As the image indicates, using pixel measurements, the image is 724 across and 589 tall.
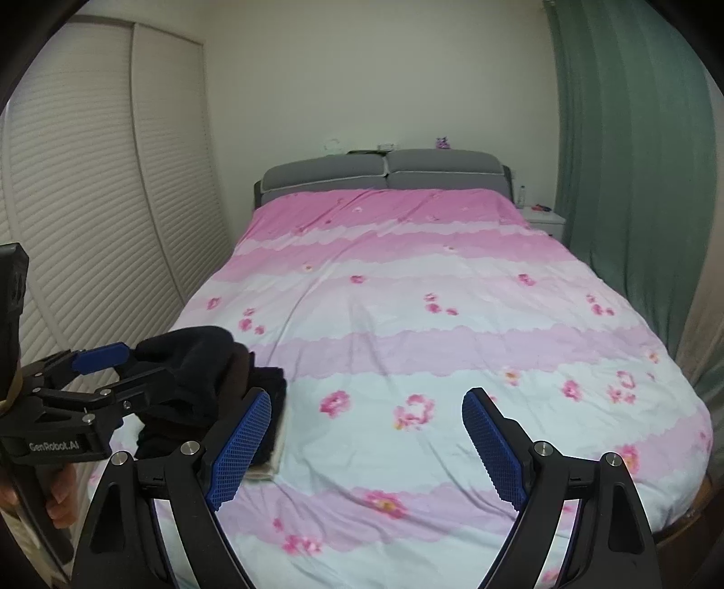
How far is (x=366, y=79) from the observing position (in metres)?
1.586

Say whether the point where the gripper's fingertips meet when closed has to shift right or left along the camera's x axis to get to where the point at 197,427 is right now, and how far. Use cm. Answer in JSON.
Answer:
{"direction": "left", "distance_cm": 27.0}

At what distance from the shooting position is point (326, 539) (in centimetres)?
35.0

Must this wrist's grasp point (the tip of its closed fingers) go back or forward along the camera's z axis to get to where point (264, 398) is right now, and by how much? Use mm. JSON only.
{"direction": "back", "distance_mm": 22}

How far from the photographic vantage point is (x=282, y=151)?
1.903 m

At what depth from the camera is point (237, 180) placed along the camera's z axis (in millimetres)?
2018

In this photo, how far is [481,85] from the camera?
5.029 feet

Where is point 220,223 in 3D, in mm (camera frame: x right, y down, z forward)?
(-1262, -762, 2101)

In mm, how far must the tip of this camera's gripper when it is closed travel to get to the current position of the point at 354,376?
505

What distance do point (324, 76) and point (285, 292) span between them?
1856 millimetres

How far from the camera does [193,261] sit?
1.725m

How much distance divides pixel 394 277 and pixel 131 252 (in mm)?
1385

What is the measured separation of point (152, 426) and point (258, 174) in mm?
2168

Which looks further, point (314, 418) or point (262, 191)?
point (262, 191)

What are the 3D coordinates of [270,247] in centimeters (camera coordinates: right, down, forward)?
(-45.2, -30.4, 125.4)

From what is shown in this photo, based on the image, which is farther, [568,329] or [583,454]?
[568,329]

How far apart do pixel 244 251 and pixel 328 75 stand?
157.7 centimetres

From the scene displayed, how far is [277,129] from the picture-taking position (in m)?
1.796

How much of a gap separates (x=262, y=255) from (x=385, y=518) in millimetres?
1139

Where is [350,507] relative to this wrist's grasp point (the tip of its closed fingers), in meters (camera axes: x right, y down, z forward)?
(-0.028, 0.302, 0.268)

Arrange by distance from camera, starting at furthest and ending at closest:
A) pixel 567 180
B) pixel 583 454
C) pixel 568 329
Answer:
pixel 567 180, pixel 568 329, pixel 583 454

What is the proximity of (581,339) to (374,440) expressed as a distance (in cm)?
63.2

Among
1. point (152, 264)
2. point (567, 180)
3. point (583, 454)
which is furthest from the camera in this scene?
point (567, 180)

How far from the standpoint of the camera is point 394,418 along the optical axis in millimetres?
531

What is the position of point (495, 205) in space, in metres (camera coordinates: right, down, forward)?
(0.729, -0.594, 1.373)

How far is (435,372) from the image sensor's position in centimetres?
60.8

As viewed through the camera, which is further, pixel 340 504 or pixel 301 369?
pixel 301 369
